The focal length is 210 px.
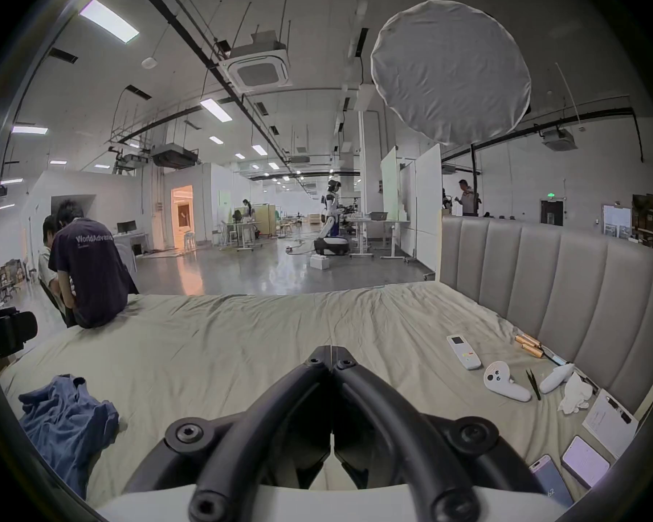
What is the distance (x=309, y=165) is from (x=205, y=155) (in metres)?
3.91

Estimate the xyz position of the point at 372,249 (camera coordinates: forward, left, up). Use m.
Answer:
(4.725, -1.075, 0.271)

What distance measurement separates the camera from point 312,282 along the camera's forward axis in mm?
2719

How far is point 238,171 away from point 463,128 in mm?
7746

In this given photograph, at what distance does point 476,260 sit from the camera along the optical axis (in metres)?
0.68

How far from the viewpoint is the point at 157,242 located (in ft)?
18.21

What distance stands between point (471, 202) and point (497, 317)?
12.407ft

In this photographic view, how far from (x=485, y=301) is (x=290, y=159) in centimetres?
760.0

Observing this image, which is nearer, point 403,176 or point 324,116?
point 403,176

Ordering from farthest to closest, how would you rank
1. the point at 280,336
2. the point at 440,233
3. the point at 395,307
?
1. the point at 440,233
2. the point at 395,307
3. the point at 280,336

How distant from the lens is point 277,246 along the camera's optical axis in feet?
18.43

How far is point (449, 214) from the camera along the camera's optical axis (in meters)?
0.92

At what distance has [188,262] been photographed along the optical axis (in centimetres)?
426.3

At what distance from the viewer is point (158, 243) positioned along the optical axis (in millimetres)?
5566

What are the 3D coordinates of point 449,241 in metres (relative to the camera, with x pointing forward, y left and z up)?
(0.869, -0.585, 0.094)

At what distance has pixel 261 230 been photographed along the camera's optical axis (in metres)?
6.71

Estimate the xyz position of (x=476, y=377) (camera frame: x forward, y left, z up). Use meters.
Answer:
(0.344, -0.348, -0.273)

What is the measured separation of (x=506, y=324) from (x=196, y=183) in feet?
25.90

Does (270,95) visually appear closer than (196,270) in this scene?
No

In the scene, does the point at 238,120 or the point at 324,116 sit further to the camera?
the point at 324,116

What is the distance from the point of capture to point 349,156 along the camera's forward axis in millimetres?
6639

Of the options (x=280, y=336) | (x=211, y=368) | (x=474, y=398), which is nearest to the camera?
(x=474, y=398)

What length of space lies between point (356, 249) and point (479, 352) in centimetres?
421.6
